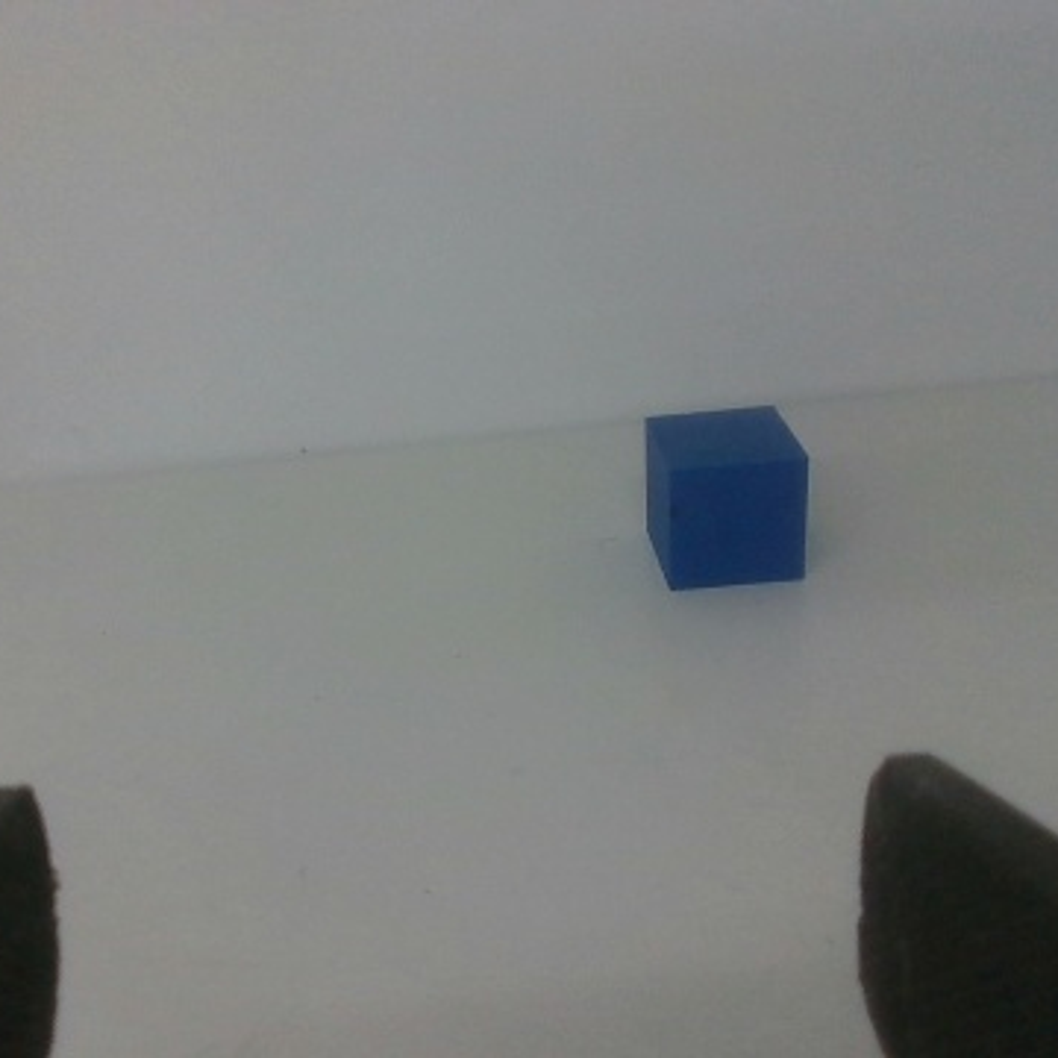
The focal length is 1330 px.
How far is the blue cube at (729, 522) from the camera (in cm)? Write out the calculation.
Actual size ≈ 6.6 cm
Opposite edges: (720, 413), (734, 583)
Size in pixels = √((734 − 720)² + (583 − 413)²) = 171 px
Depth = focal length × actual size ÷ size in pixels = 1330 × 6.6 ÷ 171 = 51.3 cm
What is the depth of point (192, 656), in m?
0.488
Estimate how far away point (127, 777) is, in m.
0.424
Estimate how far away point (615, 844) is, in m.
0.373
